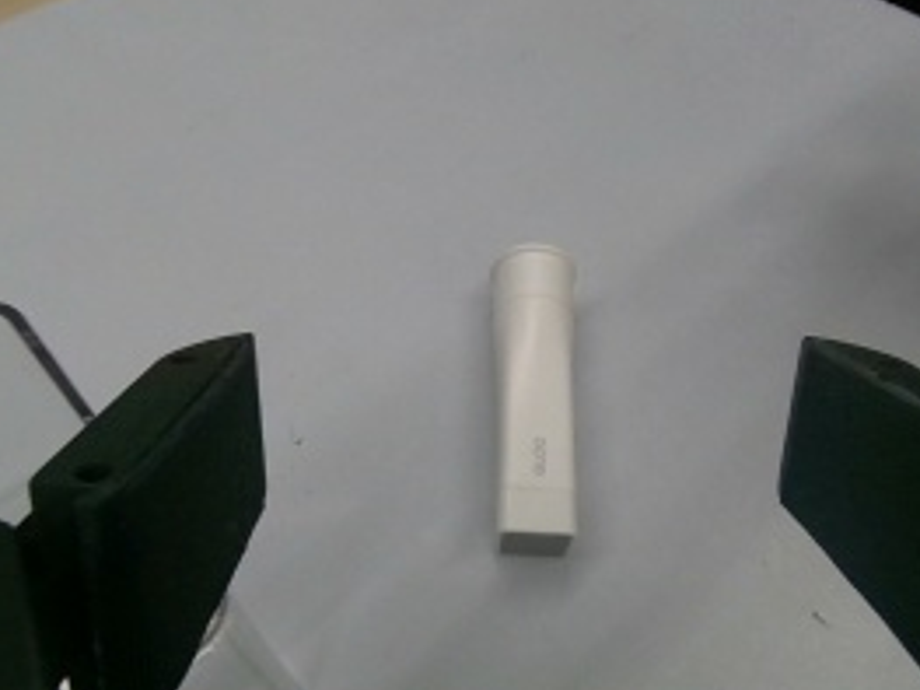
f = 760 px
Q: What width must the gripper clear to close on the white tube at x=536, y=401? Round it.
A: 2 cm
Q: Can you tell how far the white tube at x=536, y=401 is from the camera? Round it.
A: 20 cm
